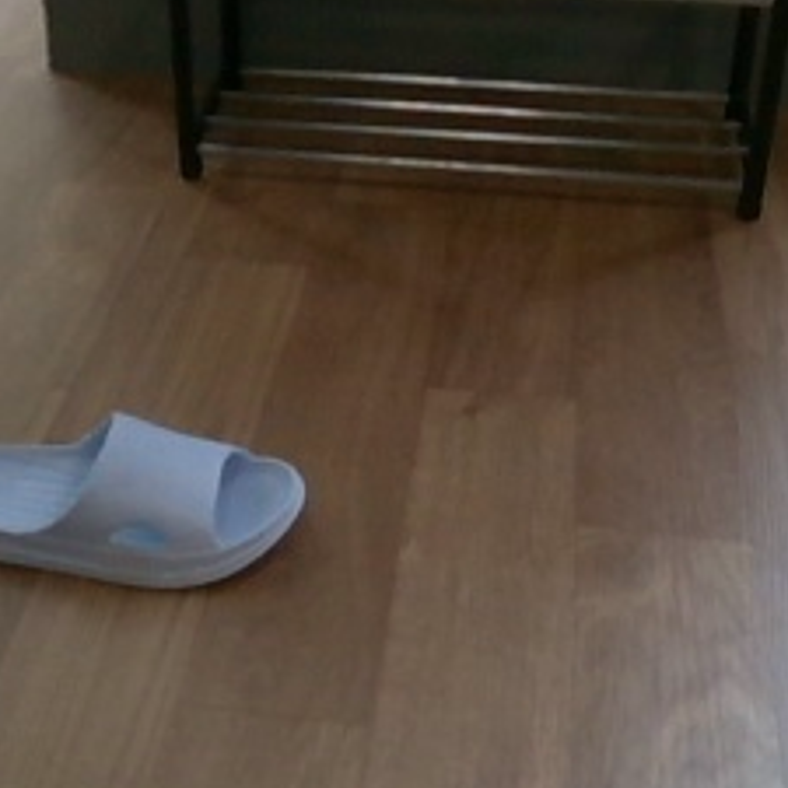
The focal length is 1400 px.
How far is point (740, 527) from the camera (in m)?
0.864
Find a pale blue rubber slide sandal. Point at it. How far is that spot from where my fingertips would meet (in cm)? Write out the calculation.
Where the fingertips would meet: pixel (415, 638), depth ≈ 10.0 cm
Pale blue rubber slide sandal: pixel (138, 502), depth ≈ 83.6 cm
Forward = object depth − fingertip depth = 83.6 − 10.0 = 73.6 cm
Right of the fingertips ≈ -10.8 cm
Down from the fingertips ≈ 8.4 cm
Total distance = √(forward² + right² + down²) = √(73.6² + (-10.8)² + 8.4²) = 74.9 cm
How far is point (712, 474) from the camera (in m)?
0.908
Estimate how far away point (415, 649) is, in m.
0.784
